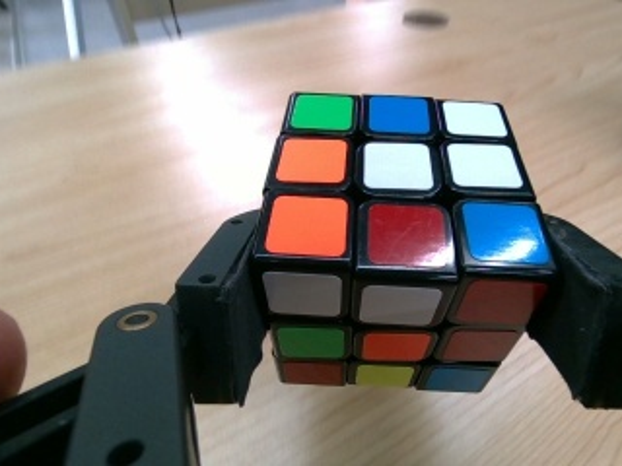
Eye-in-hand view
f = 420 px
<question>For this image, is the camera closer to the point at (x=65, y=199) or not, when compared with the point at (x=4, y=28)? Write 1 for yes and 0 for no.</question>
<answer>1</answer>
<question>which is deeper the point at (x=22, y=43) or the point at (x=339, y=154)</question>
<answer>Looks like the point at (x=22, y=43).</answer>
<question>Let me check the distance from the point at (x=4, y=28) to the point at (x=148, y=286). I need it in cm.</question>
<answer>I get 262.5cm.</answer>
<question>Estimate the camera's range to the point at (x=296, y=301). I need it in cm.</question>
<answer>It's 8.7cm away.</answer>
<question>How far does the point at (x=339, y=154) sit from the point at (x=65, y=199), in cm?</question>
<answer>It comes to 20.8cm.</answer>
